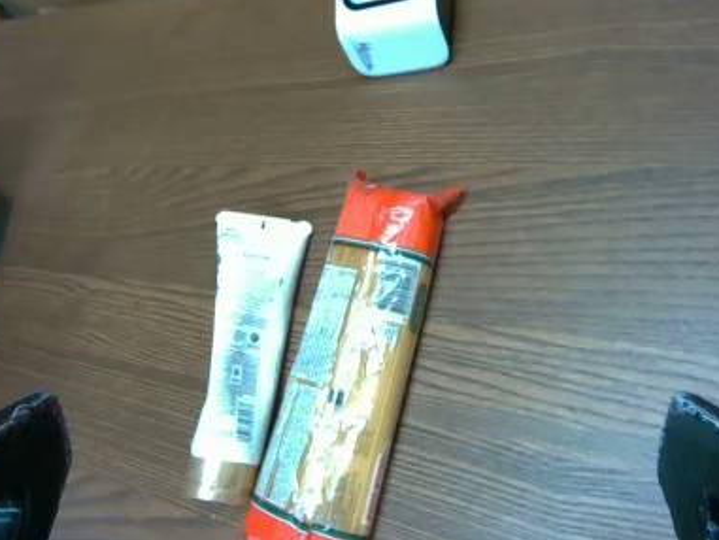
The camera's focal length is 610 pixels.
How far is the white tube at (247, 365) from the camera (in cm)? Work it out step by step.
Physical span ≈ 20.0 cm
Edges: (232, 500), (264, 217)
Apparent span = sqrt((264 - 232)^2 + (500 - 217)^2) = 285 px
Distance from the camera = focal length * physical span / apparent span = 610 * 20.0 / 285 = 42.8 cm
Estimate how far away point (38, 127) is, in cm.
75.9
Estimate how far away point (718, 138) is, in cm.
39.9
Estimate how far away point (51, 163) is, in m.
0.713
